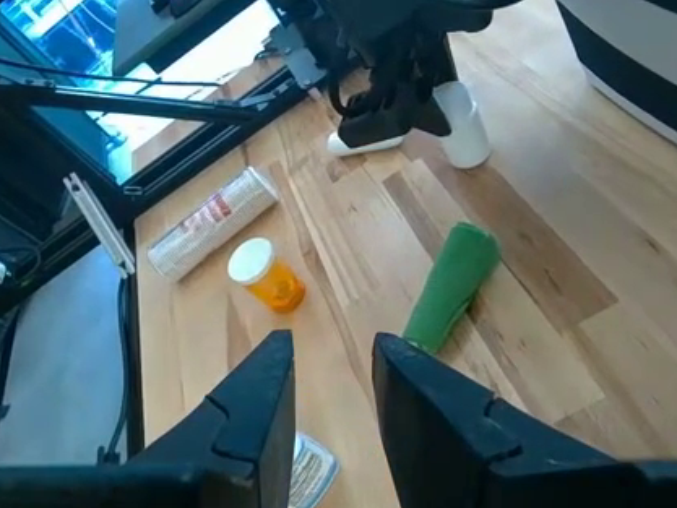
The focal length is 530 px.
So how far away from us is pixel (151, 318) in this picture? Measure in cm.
~58.5 centimetres
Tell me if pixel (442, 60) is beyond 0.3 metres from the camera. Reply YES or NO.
YES
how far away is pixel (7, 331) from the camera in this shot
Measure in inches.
~97.2 inches
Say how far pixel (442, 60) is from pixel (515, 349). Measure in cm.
~23.0 centimetres
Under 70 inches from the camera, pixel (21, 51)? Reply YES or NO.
NO
